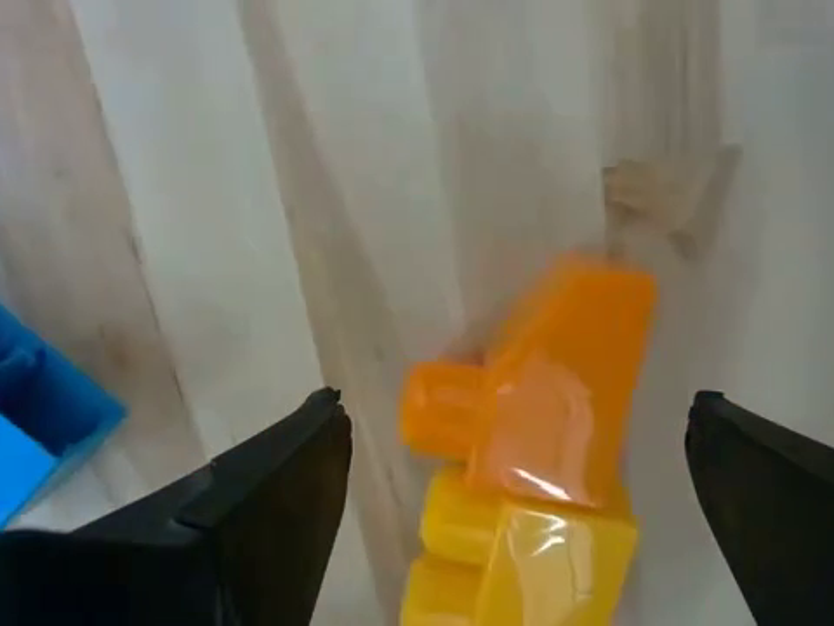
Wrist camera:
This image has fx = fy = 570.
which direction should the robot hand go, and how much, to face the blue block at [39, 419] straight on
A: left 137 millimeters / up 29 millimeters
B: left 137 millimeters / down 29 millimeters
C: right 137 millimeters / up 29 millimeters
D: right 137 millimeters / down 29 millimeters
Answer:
B
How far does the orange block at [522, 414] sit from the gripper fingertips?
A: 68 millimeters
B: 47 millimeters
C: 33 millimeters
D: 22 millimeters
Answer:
C
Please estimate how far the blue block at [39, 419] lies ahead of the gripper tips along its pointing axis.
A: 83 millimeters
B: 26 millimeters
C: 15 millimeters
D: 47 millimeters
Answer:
D
